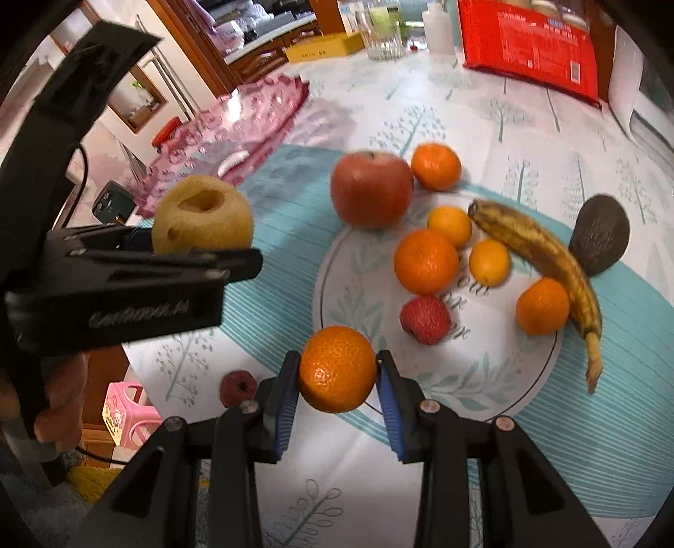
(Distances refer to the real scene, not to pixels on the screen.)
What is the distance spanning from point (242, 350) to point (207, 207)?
0.406 feet

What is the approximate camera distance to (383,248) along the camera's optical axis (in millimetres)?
203

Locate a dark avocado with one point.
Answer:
(600, 234)

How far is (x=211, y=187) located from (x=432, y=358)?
17.8 cm

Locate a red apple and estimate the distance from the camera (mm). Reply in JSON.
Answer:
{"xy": [371, 189], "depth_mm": 170}

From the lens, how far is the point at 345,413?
0.17 m

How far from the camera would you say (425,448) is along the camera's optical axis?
60 millimetres

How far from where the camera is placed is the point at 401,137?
0.812 feet

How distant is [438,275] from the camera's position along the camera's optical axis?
0.495 ft

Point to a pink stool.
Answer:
[126, 413]

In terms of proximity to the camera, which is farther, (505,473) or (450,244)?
(450,244)

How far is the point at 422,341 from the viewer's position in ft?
0.51

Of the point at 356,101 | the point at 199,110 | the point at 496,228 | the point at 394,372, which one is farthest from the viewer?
the point at 199,110

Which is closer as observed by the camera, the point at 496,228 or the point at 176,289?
the point at 176,289

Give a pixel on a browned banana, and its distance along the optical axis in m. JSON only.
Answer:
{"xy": [543, 257], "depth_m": 0.137}

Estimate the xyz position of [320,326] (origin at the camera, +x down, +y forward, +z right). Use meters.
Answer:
(0.028, 0.194, -0.013)

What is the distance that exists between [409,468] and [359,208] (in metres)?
0.19

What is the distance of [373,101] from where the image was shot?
291 millimetres

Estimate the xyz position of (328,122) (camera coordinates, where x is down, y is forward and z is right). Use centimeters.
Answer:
(-22.4, 29.4, -1.3)

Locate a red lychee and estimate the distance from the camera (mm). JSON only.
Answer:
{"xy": [426, 318], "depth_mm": 149}

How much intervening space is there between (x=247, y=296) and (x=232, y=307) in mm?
18

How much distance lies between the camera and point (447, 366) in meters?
0.16
